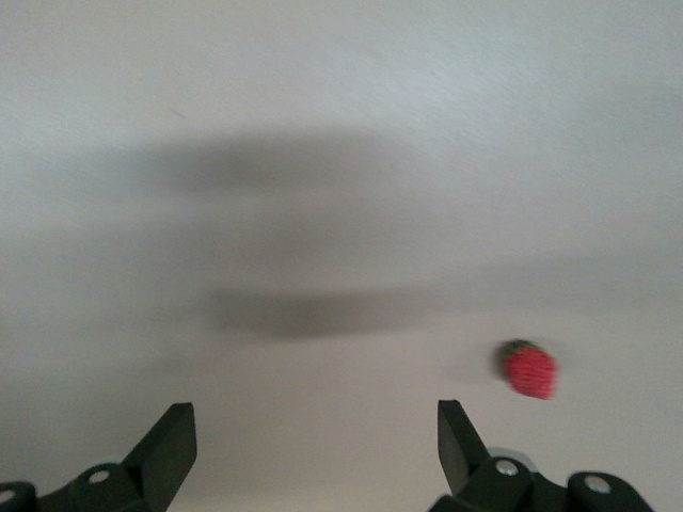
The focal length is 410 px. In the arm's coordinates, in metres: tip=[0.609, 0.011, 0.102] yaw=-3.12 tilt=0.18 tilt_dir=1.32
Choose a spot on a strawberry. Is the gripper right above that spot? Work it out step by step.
Strawberry: at (529, 368)
Going straight down, the gripper lands at: (333, 302)
Gap right in the image ≈ 0.122 m
Gap up in the image ≈ -0.035 m
Image right, in the arm's axes = (cos(yaw), sin(yaw)) = (cos(-3.12), sin(-3.12)) = (-1.000, -0.022)
Image up, in the arm's axes = (-sin(yaw), cos(yaw)) = (0.022, -1.000)
Move = gap right × image right + gap up × image up = 0.122 × (-1.000, -0.022) + (-0.035) × (0.022, -1.000) = (-0.123, 0.032) m
Target = tip + move = (0.609, 0.011) + (-0.123, 0.032) = (0.486, 0.043) m
Length of the move = √((-0.123)² + 0.032²) = 0.127 m
Lined up (within 0.02 m)? 0.127 ≥ 0.02, so no
